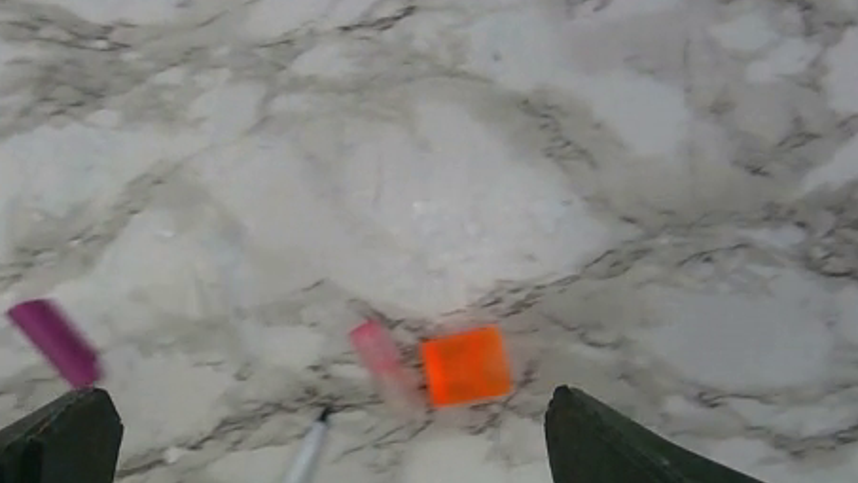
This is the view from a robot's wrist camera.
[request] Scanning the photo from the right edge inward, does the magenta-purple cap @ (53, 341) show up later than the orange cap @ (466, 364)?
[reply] yes
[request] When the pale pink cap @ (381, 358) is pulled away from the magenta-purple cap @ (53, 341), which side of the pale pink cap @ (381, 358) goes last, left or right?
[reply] left
